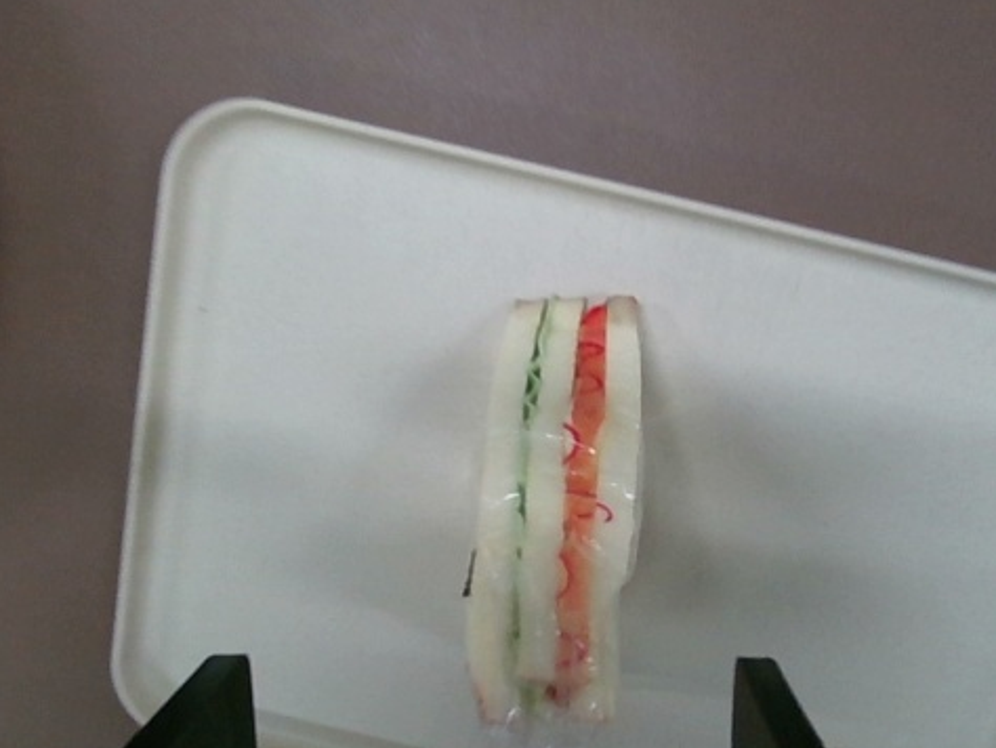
The distance from the gripper fingertips to the tray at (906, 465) is what?
A. 5.2cm
B. 10.3cm
C. 20.5cm
C. 20.5cm
